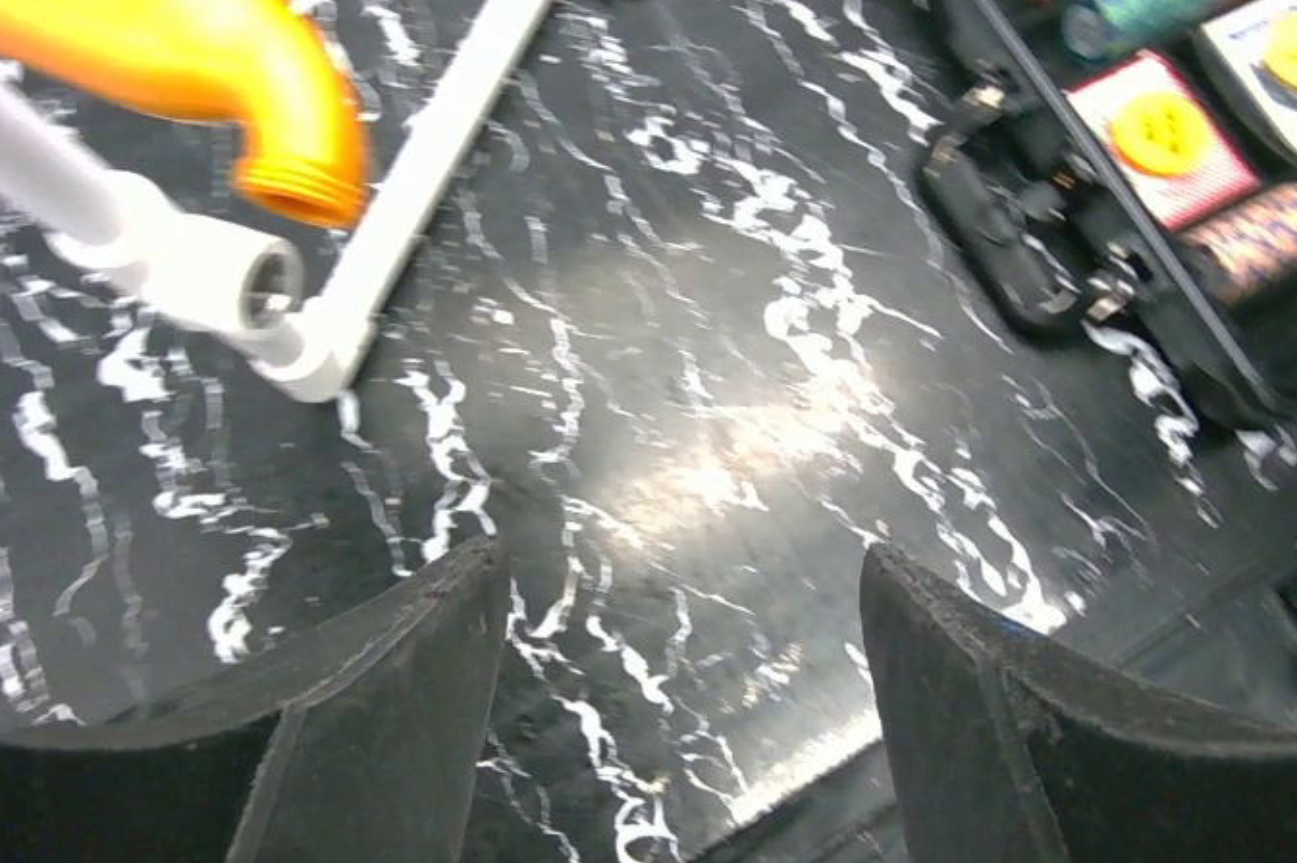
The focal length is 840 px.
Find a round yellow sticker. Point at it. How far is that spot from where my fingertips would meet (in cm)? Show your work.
Where the fingertips would meet: at (680, 560), depth ~ 14.9 cm
Round yellow sticker: at (1161, 126), depth ~ 43.1 cm
Ahead = object depth - fingertip depth = 43.1 - 14.9 = 28.2 cm
Right of the fingertips ~ 24.6 cm
Down from the fingertips ~ -19.3 cm
Straight-line distance = sqrt(ahead**2 + right**2 + down**2) = sqrt(28.2**2 + 24.6**2 + (-19.3)**2) = 42.1 cm
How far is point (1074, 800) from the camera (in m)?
0.066
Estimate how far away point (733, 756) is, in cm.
39.7
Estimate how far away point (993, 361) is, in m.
0.445
